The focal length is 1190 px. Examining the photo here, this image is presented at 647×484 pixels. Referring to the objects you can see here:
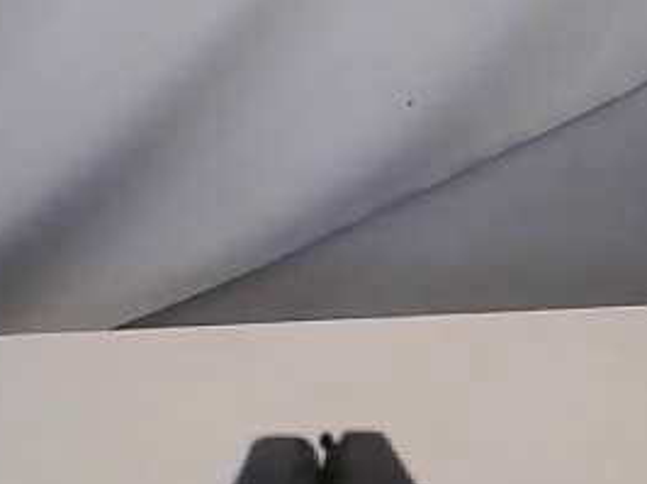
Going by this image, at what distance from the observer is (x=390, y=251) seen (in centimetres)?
93.3

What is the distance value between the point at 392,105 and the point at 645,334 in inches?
11.31

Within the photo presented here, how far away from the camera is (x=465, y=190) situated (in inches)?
36.42

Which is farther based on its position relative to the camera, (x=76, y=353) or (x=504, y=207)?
(x=504, y=207)

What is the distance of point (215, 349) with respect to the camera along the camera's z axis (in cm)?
67.1

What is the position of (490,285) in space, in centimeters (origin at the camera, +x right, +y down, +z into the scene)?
(13.4, 3.5, 96.1)

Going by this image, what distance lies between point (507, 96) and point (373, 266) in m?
0.166

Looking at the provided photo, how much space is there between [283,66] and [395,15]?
0.089m

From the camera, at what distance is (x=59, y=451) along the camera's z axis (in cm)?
56.5

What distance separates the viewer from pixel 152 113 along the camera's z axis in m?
0.861

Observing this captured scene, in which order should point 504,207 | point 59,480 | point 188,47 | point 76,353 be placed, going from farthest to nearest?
1. point 504,207
2. point 188,47
3. point 76,353
4. point 59,480

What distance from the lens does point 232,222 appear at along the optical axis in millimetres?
900

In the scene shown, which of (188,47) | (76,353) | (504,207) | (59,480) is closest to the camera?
(59,480)

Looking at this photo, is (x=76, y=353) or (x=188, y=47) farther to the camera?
(x=188, y=47)

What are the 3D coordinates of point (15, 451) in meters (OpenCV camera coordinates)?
(-0.146, 0.099, 0.565)

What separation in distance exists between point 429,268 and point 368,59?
0.583ft

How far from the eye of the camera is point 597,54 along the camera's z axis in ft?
2.960

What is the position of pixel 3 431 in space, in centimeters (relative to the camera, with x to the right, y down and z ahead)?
(-15.6, 9.3, 58.2)

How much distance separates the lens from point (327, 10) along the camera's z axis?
856 millimetres

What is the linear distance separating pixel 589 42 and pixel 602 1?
0.031 m

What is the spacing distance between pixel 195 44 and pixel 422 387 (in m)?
0.342

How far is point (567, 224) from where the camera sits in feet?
3.125
